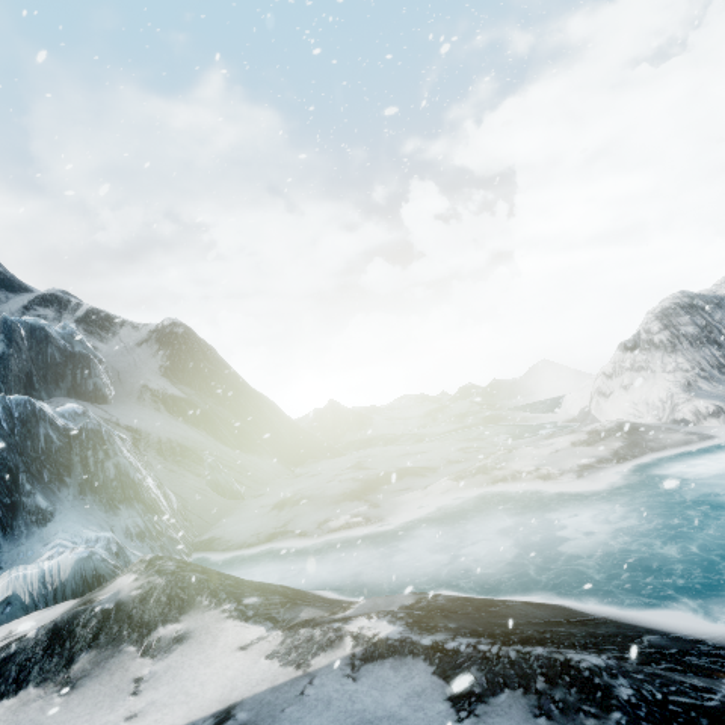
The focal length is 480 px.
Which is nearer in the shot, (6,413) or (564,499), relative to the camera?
(564,499)

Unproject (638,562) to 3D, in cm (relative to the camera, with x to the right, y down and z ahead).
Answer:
(456, 333, 779)

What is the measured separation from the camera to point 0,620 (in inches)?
352

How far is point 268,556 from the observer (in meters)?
12.5

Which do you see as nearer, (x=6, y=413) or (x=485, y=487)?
(x=485, y=487)

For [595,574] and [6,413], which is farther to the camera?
[6,413]

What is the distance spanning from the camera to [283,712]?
4.28 meters

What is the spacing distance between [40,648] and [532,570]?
7.72 metres

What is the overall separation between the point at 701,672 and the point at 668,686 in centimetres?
50

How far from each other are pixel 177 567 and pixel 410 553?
16.2 feet

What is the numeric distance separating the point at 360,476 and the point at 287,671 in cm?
1245

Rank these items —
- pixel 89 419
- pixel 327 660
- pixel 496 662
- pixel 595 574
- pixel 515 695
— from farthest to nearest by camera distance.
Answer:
pixel 89 419
pixel 595 574
pixel 327 660
pixel 496 662
pixel 515 695

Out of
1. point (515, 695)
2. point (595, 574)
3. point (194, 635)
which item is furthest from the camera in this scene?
point (595, 574)

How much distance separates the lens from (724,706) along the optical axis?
3366mm

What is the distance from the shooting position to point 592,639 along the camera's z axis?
4.29 meters

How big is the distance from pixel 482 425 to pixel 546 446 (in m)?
15.9

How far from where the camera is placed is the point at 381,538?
11.9 meters

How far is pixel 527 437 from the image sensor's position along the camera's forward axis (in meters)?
22.9

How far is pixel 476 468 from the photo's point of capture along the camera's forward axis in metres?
15.6

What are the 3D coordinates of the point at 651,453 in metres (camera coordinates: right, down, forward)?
(8.40, 2.69, 13.72)

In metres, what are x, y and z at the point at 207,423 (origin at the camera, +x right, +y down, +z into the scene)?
(-7.62, 3.10, 24.07)

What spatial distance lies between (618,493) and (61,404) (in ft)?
69.2

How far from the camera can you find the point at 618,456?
13.8m
